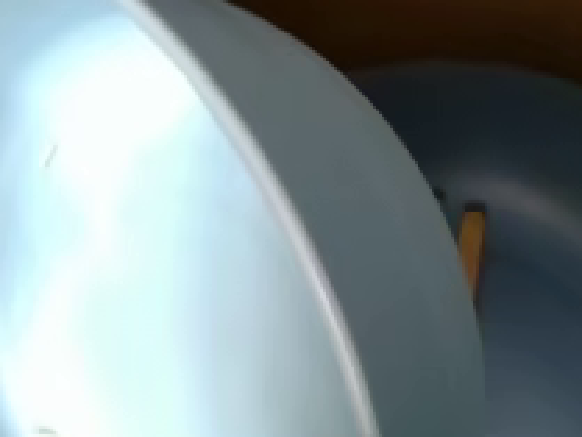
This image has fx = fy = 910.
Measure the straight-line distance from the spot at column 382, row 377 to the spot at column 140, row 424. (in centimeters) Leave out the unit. 8.8
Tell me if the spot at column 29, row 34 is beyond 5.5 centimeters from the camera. Yes
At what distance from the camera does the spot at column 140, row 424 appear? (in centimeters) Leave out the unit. 15.8
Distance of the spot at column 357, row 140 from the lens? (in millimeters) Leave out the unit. 98
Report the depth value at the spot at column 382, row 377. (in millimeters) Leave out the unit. 78
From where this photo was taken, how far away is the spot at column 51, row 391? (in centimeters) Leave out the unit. 16.3
